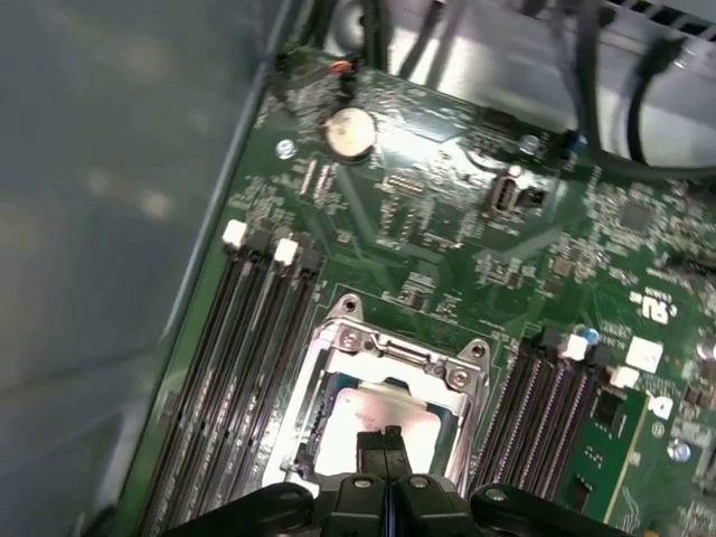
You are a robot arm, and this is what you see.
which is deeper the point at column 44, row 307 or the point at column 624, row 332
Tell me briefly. the point at column 624, row 332
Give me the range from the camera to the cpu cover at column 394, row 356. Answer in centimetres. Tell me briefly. About 17.8 cm.
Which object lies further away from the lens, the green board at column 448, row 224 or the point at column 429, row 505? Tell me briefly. It would be the green board at column 448, row 224.
